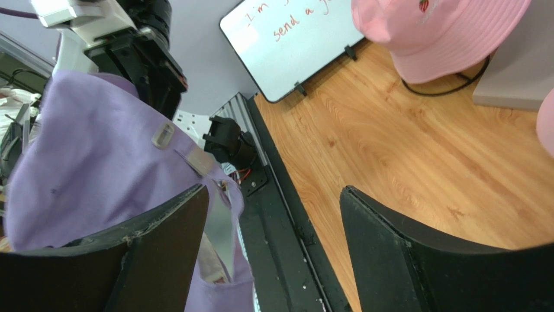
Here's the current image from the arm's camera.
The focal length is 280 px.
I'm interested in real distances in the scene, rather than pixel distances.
How far does point (470, 97) sit from point (240, 78)? Roughly is fine. Spell it out. Answer: Twenty-five inches
Can you tell how much farther the camera is from point (508, 126) than from point (378, 235)? Roughly is fine. Spell it out. Answer: Thirteen inches
Does point (301, 78) or point (470, 97) sit farther from the camera? Answer: Point (301, 78)
How far does the camera sit from point (240, 78)? Roughly is fine. Spell it out. Answer: Thirty-six inches
